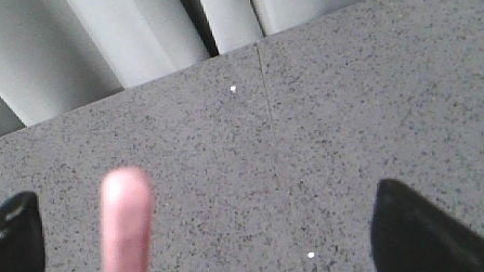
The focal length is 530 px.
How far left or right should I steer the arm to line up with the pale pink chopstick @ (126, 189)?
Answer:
1.4 centimetres to the left.
